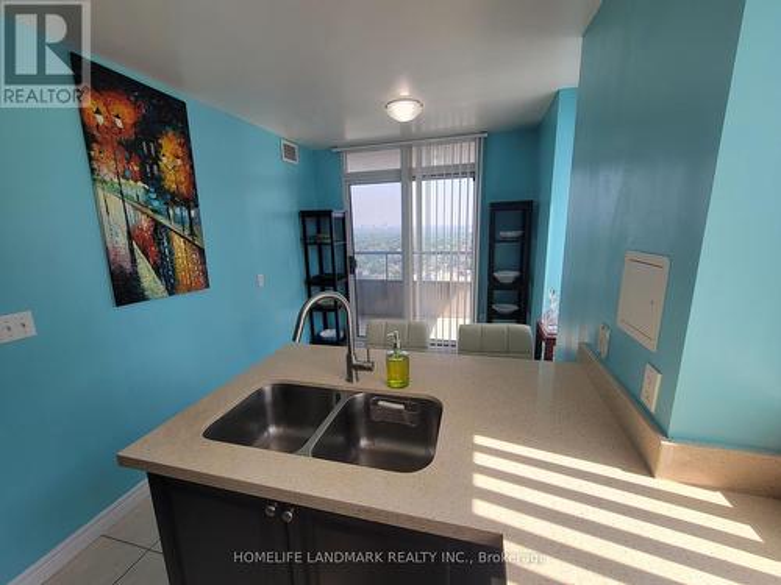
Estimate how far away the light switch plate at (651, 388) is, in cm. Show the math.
Edge pixels: (654, 367), (646, 409)
Real size: about 11.2 cm
Size in pixels = sqrt((654 - 646)^2 + (409 - 367)^2) = 43 px
Focal length: about 310 px
Depth = focal length * real size / size in pixels = 310 * 11.2 / 43 = 80.7 cm
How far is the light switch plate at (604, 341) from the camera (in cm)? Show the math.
Edge pixels: (605, 324), (602, 358)
Real size: about 12.9 cm
Size in pixels = sqrt((605 - 602)^2 + (358 - 324)^2) = 34 px
Depth = focal length * real size / size in pixels = 310 * 12.9 / 34 = 117.6 cm
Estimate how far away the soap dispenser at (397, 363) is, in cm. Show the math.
Edge pixels: (398, 331), (397, 389)
Real size: about 21.6 cm
Size in pixels = sqrt((398 - 397)^2 + (389 - 331)^2) = 58 px
Depth = focal length * real size / size in pixels = 310 * 21.6 / 58 = 115.4 cm
